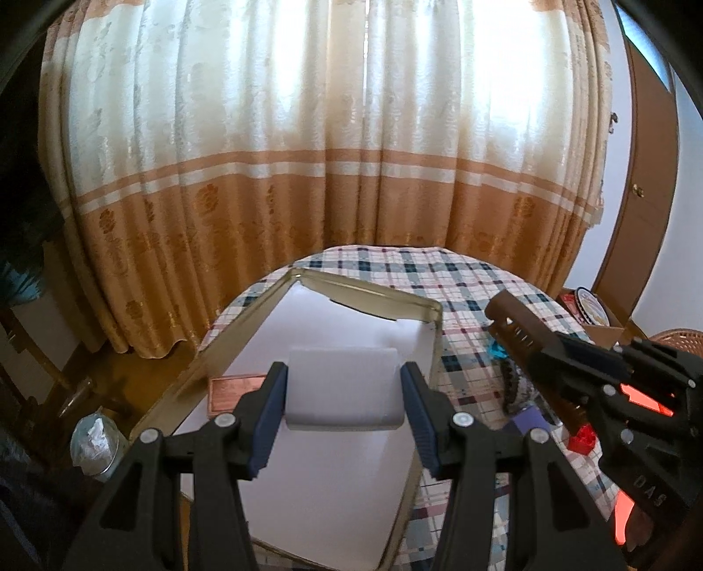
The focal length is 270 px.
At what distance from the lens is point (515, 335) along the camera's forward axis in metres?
0.122

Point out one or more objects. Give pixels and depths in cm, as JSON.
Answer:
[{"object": "white rectangular box", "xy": [346, 387], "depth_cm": 11.1}, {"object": "shallow gold tray", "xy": [247, 326], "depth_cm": 27.6}]

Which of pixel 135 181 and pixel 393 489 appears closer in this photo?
pixel 393 489

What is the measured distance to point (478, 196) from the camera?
2.026ft

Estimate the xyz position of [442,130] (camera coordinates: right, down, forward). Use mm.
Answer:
(227, -391, 497)

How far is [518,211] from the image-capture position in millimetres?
718

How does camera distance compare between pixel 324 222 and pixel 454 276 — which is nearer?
pixel 454 276

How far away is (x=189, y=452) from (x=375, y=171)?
25.10 inches

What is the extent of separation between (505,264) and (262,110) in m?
0.888

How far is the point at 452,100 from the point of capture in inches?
17.57

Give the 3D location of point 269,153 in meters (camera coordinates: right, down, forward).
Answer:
(-0.173, -0.342, 0.541)

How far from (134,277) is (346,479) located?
0.921 metres

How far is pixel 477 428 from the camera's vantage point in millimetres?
71

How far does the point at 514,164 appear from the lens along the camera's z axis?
587 millimetres

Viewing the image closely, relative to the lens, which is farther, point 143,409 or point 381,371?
point 143,409

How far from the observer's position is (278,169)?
1.948ft

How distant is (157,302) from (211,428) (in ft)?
3.237

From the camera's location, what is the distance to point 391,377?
0.115 m
